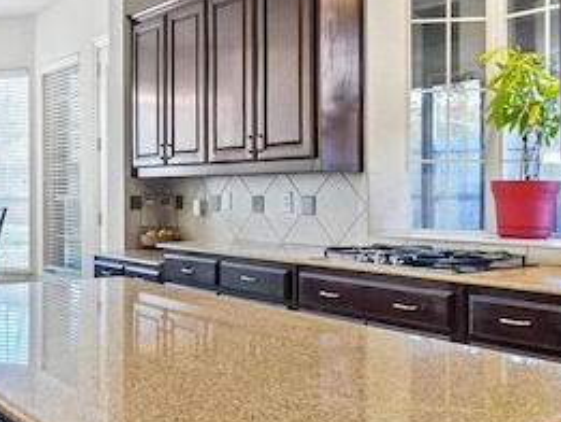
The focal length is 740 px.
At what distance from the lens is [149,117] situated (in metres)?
4.65

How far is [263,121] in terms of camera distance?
3873 mm

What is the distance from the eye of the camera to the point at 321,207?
13.2 feet

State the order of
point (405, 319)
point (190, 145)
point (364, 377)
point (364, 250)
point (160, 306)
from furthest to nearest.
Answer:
point (190, 145) > point (364, 250) > point (405, 319) > point (160, 306) > point (364, 377)

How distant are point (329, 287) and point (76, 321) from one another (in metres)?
1.63

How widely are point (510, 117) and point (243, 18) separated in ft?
4.82

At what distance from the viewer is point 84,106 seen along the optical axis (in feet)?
20.0

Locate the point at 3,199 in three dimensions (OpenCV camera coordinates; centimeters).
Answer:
(-268, -12, 684)

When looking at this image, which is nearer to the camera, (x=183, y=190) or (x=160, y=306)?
(x=160, y=306)

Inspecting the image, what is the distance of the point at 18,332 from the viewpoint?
154 centimetres

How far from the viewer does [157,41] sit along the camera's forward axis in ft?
14.9

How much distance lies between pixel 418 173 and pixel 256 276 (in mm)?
988

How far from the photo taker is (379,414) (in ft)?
3.54

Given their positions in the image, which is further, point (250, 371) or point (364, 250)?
point (364, 250)

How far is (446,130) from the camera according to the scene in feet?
12.5

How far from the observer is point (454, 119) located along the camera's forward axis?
12.4ft

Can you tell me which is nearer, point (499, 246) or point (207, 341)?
point (207, 341)

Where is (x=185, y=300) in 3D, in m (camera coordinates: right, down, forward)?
(-0.27, 0.25, 2.08)

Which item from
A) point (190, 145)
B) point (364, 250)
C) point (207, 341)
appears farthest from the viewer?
point (190, 145)

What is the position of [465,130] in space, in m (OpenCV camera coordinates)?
(0.85, -0.38, 3.75)

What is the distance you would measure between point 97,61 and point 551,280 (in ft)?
14.3

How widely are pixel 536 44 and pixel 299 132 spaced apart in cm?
109

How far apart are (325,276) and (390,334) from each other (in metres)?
1.52
